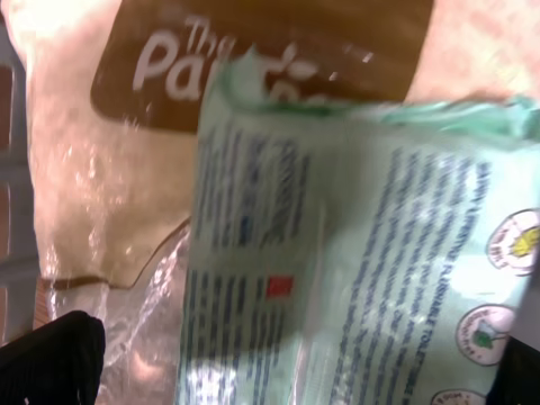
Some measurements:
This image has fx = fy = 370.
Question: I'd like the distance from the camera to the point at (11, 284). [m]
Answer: Approx. 0.130 meters.

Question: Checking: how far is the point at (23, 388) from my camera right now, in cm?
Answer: Approx. 7.0 centimeters.

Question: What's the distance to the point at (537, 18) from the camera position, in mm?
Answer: Approx. 84 millimeters.

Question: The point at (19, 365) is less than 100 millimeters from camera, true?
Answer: Yes.

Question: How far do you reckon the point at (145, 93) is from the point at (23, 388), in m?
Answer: Approx. 0.067 meters.

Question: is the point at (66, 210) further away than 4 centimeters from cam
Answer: Yes.

